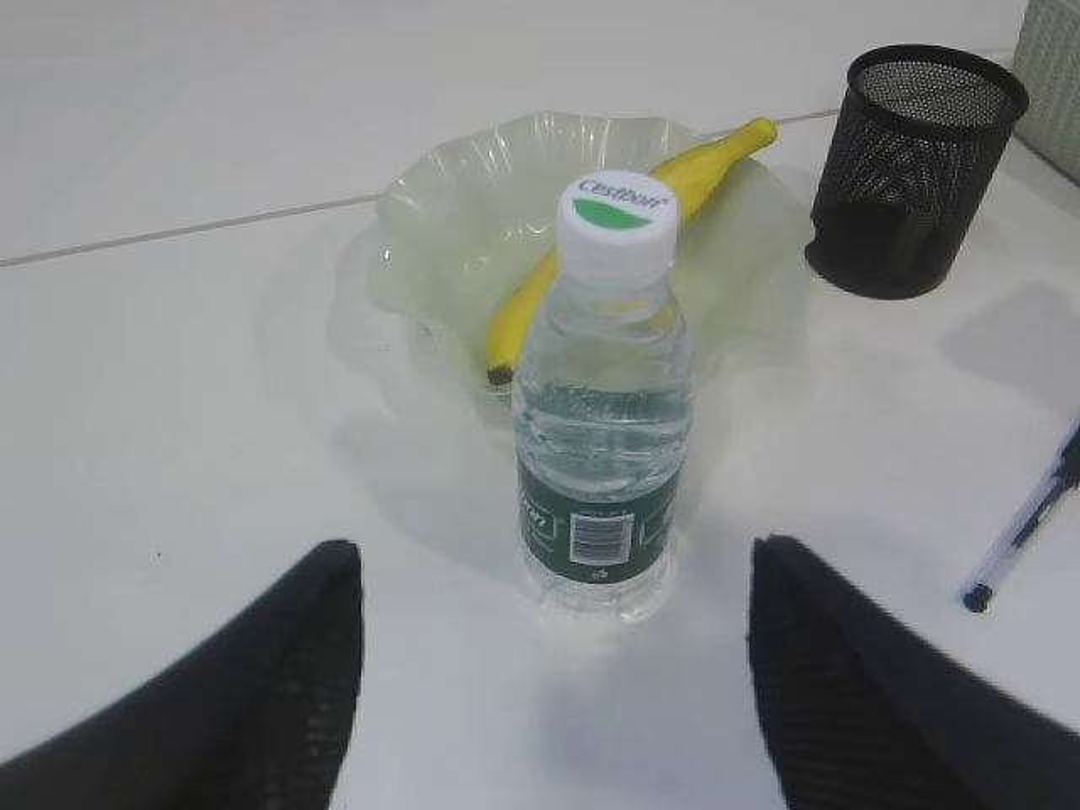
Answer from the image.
Which of the bottle located at (601, 378) or the banana sits with a smaller gap to the image's lower border?
1) the bottle 2) the banana
1
First claim: the bottle located at (601, 378) is nearer the camera than the banana. Second claim: the banana is nearer the camera than the bottle located at (601, 378). Which is true, the first claim or the second claim?
1) the second claim 2) the first claim
2
